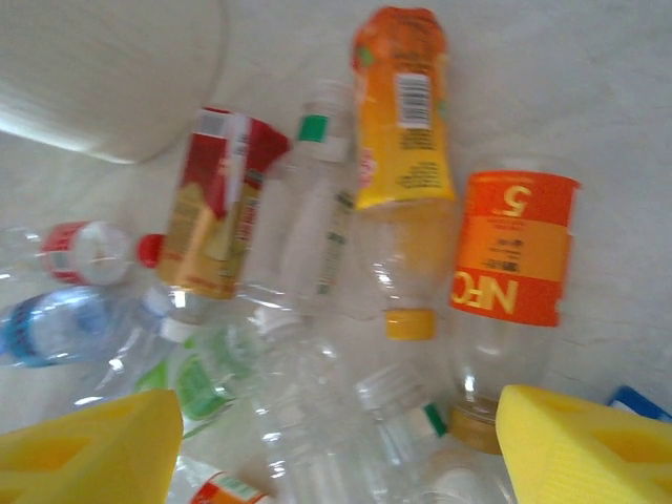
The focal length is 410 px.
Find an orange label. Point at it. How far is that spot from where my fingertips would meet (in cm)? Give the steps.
Where the fingertips would meet: pixel (337, 409), depth ≈ 9.3 cm
Orange label: pixel (515, 238), depth ≈ 20.4 cm
Ahead = object depth - fingertip depth = 20.4 - 9.3 = 11.1 cm
Right of the fingertips ≈ 9.0 cm
Down from the fingertips ≈ -4.2 cm
Distance = sqrt(ahead^2 + right^2 + down^2) = sqrt(11.1^2 + 9.0^2 + (-4.2)^2) = 14.9 cm
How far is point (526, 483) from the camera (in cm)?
8.2
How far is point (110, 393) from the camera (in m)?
0.398
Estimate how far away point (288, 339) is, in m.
0.305
